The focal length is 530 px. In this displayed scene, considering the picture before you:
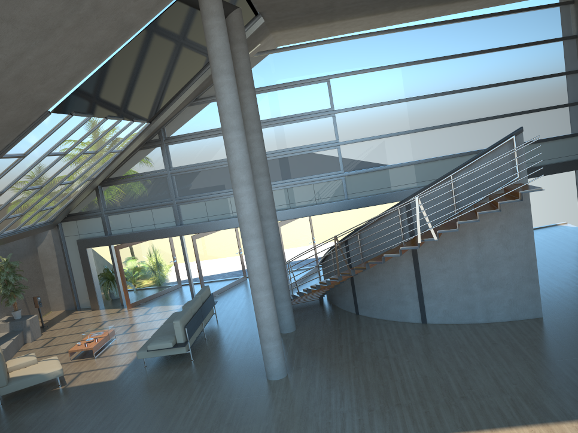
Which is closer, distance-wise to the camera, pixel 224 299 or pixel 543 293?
pixel 543 293

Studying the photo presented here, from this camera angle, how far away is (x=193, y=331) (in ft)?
37.0

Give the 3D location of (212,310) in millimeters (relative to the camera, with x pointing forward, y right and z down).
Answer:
(13300, -1916, 2351)

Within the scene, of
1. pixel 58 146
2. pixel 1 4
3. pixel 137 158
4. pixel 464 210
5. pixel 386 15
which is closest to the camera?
pixel 1 4

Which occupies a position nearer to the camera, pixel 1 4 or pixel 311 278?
pixel 1 4

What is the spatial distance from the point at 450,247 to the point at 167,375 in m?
6.06

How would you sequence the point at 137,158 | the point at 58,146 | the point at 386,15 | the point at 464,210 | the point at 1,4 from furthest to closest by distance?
the point at 137,158 > the point at 386,15 > the point at 58,146 > the point at 464,210 > the point at 1,4

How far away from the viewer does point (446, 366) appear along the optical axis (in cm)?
876

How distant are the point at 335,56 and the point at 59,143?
25.6 ft

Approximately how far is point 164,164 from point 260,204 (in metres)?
5.38

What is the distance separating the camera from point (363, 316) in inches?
469

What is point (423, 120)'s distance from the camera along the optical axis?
15.1 m

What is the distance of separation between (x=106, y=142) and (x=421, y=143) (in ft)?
27.9

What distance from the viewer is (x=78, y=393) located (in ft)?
33.5

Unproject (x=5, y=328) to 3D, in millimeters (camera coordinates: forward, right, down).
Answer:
(14324, -7679, 3025)

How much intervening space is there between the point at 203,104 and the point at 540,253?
1025 cm

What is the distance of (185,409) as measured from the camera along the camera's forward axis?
345 inches

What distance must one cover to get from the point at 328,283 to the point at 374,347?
154 cm

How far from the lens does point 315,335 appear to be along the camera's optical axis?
11.2m

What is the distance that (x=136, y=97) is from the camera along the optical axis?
11.4 metres

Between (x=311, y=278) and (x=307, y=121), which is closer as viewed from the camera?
(x=307, y=121)

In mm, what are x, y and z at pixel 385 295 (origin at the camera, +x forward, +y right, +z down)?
(11279, 2053, 1672)

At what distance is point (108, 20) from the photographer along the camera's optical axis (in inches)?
302
